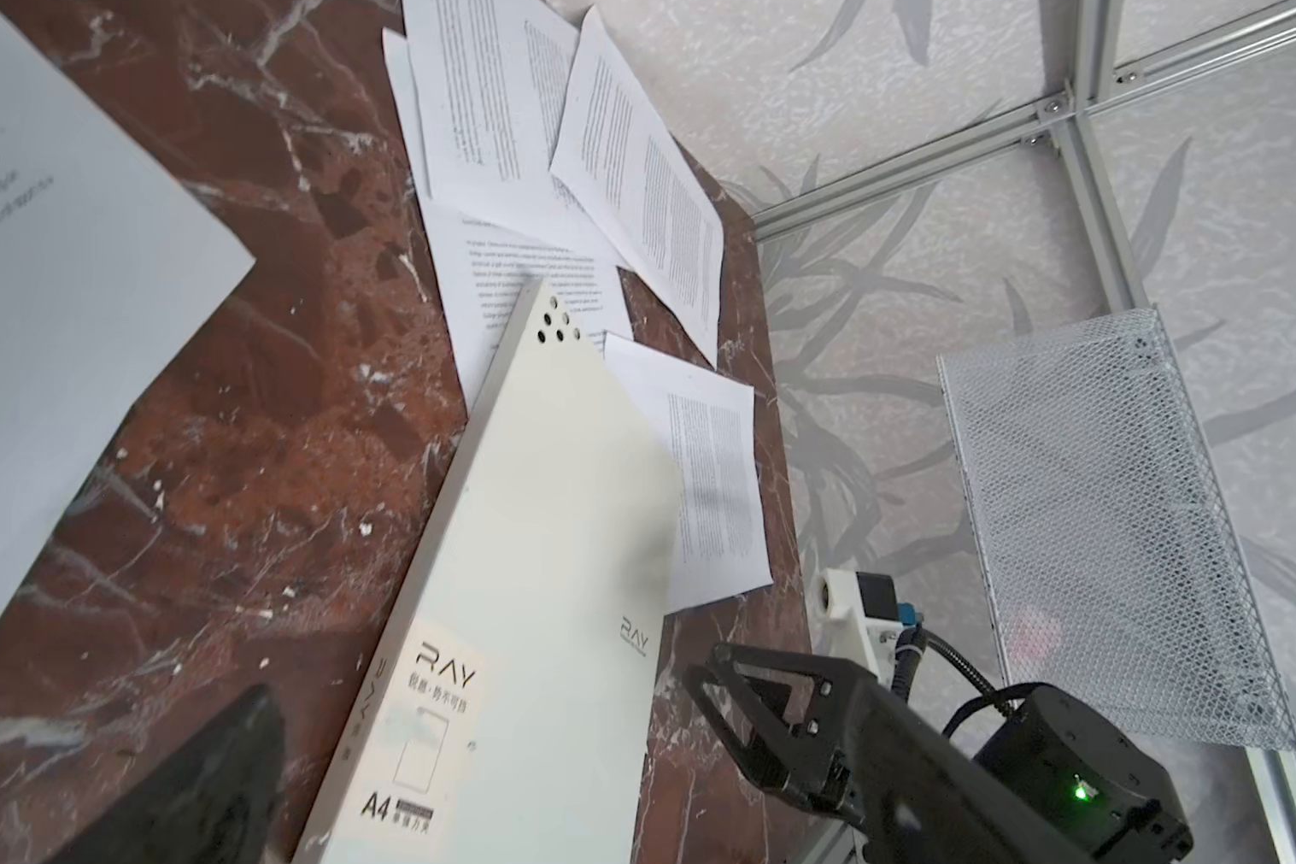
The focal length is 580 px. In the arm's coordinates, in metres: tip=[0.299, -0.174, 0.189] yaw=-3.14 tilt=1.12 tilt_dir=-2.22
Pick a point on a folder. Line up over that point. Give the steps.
Folder: pixel (546, 588)
Spot straight below the gripper: (149, 659)
Offset right in the image ≈ 0.189 m
Offset up in the image ≈ 0.023 m
Image right, in the arm's axes = (cos(yaw), sin(yaw)) = (cos(-3.14), sin(-3.14)) = (-1.000, -0.002)
Image up, in the arm's axes = (-sin(yaw), cos(yaw)) = (0.002, -1.000)
Move = offset right * image right + offset up * image up = 0.189 * (-1.000, -0.002) + 0.023 * (0.002, -1.000) = (-0.189, -0.023) m
Goal = tip + move = (0.299, -0.174) + (-0.189, -0.023) = (0.110, -0.197) m
Length of the move = sqrt((-0.189)^2 + (-0.023)^2) = 0.190 m
Lined up before the move (within 0.02 m)? 0.190 >= 0.02, so no
